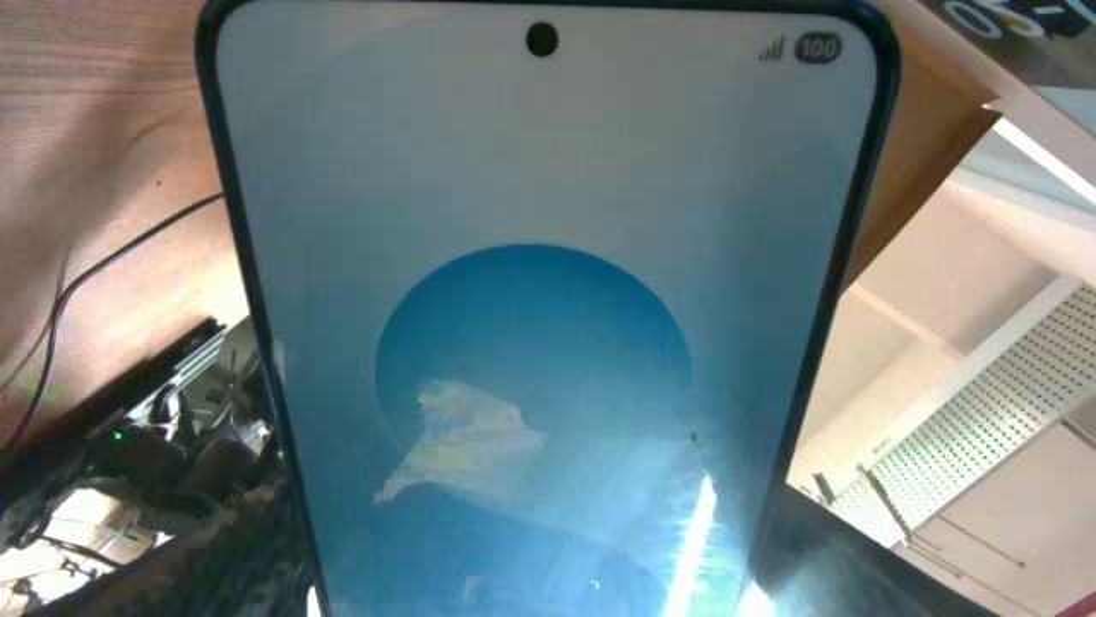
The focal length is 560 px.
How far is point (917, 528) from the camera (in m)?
2.090
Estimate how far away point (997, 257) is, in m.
1.872
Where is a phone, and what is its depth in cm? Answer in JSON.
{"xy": [545, 185], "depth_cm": 6.7}
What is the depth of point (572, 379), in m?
0.079
